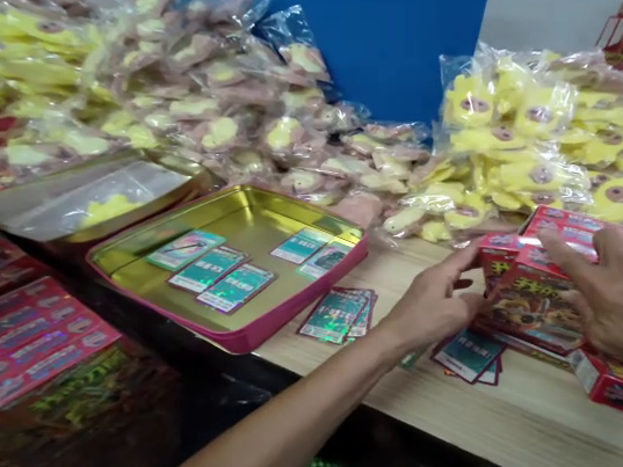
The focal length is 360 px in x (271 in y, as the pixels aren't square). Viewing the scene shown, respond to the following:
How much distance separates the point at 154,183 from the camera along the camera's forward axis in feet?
2.102

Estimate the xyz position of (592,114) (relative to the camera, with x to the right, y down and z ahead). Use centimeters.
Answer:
(41.2, -23.6, 45.8)

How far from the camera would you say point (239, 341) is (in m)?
0.416

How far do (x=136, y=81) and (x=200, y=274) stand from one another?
0.484m

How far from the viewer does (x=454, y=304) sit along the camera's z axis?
0.912ft

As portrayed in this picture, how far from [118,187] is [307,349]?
388mm

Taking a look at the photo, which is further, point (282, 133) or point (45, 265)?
point (282, 133)

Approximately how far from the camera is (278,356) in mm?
418

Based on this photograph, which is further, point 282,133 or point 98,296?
point 282,133

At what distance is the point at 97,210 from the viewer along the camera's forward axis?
0.542 meters

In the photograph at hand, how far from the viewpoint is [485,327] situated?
0.379m

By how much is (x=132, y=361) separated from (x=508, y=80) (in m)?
0.643

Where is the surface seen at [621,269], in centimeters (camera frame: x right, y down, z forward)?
(20.0, 3.2, 19.6)

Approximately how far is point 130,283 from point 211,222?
0.163 metres

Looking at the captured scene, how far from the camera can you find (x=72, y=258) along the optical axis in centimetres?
54.3

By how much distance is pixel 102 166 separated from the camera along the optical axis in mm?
682

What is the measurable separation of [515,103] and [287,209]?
16.05 inches

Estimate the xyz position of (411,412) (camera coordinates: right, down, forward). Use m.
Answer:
(0.097, 0.232, 0.339)

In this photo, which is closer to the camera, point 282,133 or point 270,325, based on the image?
point 270,325

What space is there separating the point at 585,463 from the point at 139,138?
82.2cm

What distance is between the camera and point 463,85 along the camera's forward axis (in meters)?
0.468

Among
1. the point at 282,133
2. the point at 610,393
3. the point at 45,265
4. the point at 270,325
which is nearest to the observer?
the point at 610,393

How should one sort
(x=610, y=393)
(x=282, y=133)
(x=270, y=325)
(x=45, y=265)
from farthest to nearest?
(x=282, y=133) → (x=45, y=265) → (x=270, y=325) → (x=610, y=393)
